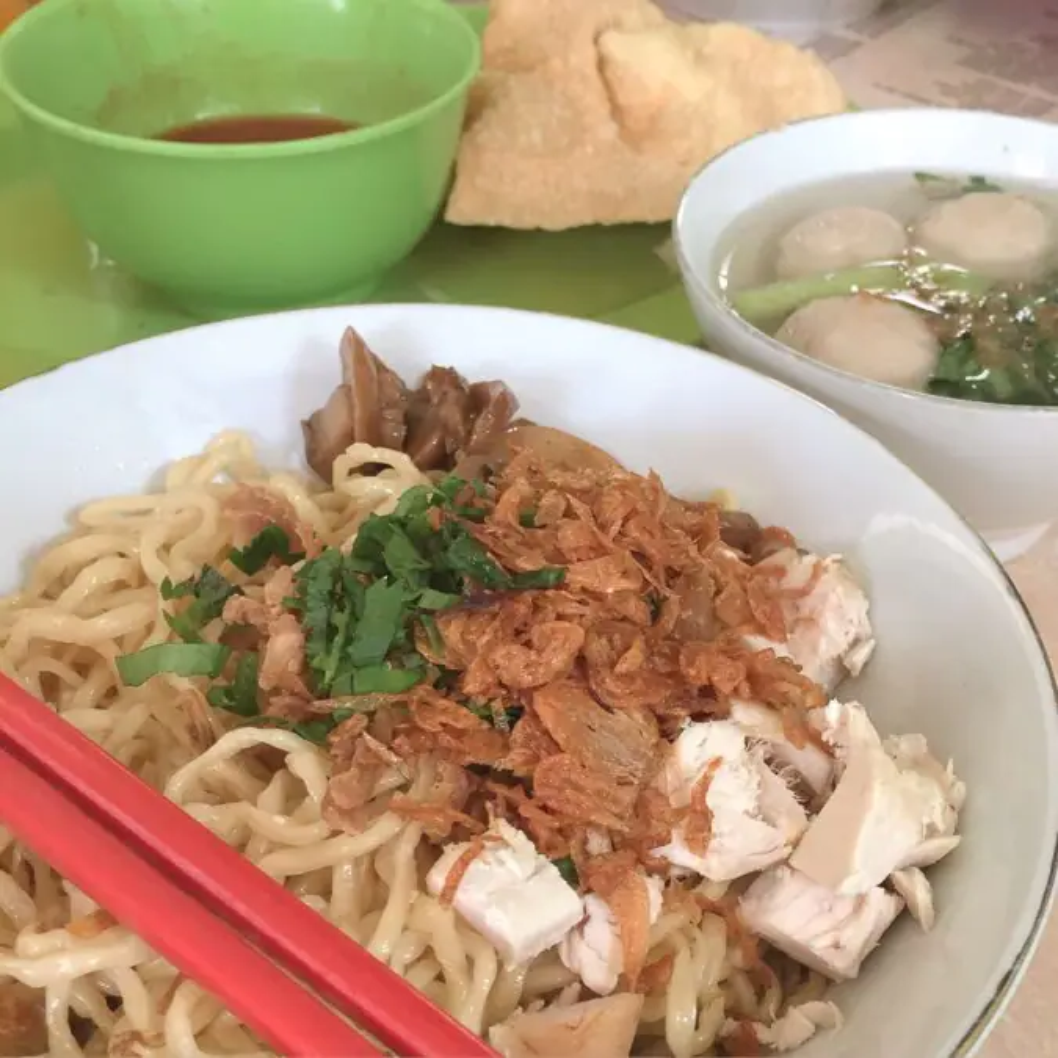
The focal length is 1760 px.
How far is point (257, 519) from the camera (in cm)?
35.7
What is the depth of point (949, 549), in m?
0.328
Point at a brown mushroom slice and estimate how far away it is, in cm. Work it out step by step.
Position in the image: (541, 449)
Opposite edges: (461, 460), (623, 467)
Size in the image = sqrt((623 - 461)^2 + (467 - 460)^2) = 162 px
True size ≈ 3.3 cm
Depth = focal length * true size / size in the image = 1760 * 3.3 / 162 = 35.9 cm
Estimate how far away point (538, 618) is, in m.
0.318
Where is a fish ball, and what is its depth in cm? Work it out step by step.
Position in the image: (865, 339)
Opposite edges: (787, 320), (938, 356)
Size in the image = sqrt((938 - 787)^2 + (356 - 320)^2) = 155 px
True size ≈ 3.3 cm
Depth = focal length * true size / size in the image = 1760 * 3.3 / 155 = 37.5 cm
